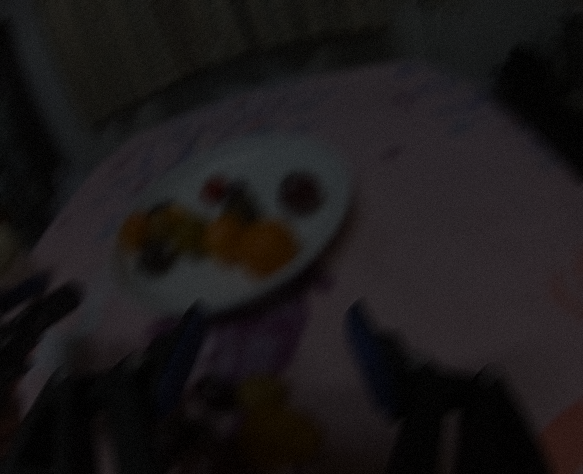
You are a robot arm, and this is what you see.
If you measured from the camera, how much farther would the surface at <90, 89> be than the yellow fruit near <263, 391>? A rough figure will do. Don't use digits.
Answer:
seven hundred nine millimetres
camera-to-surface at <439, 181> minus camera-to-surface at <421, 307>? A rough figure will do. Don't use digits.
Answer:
seventy-four millimetres
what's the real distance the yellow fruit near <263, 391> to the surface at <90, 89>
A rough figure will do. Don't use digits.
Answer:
one thousand three hundred seventy-one millimetres
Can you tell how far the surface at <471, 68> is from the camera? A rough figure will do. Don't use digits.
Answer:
seven hundred ninety-one millimetres
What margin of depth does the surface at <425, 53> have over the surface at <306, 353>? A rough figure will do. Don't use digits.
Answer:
six hundred fifty millimetres
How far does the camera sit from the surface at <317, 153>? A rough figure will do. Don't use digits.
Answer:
two hundred eighty-three millimetres
